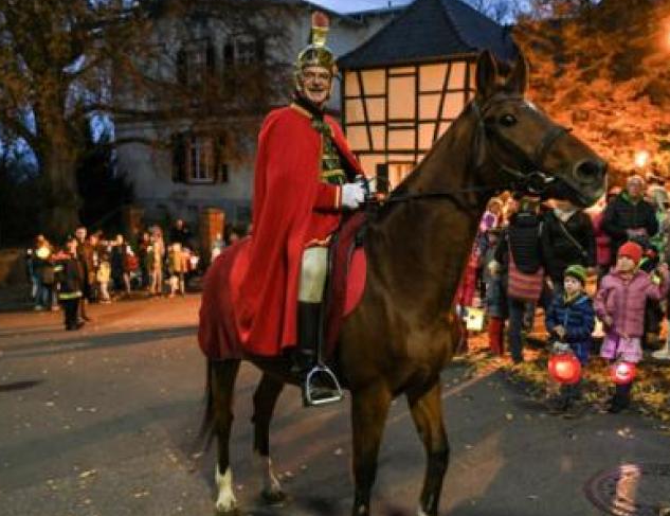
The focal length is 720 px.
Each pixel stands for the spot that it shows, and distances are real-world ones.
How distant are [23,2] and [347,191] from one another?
1553cm

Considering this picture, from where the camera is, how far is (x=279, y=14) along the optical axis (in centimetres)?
2225

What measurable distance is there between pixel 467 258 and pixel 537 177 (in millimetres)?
701

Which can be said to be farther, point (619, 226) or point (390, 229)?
point (619, 226)

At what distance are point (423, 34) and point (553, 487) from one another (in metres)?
20.1

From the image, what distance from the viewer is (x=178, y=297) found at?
60.3 feet

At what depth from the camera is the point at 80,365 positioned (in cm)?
1031

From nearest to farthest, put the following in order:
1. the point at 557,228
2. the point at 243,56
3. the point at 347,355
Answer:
the point at 347,355 < the point at 557,228 < the point at 243,56

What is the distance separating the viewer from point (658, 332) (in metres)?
9.81

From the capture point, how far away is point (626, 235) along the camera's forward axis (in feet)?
30.4

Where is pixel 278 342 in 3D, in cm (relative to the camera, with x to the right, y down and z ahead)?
(-34, 51, 433)

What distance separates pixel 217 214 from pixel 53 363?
1218 cm

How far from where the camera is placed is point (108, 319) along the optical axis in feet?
48.8

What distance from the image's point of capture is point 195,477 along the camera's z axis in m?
5.70

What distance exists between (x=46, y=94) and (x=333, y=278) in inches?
591

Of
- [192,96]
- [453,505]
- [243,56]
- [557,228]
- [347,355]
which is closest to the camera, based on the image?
[347,355]

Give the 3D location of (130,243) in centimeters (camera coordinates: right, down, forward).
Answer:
(-626, -45, 2215)

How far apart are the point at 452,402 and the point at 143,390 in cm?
372

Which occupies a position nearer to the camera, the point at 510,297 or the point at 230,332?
the point at 230,332

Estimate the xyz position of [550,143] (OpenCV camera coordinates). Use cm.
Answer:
(107, -57, 353)

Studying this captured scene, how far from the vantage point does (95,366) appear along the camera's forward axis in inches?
401

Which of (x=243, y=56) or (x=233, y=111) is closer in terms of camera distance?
(x=233, y=111)

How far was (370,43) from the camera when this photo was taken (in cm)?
2377
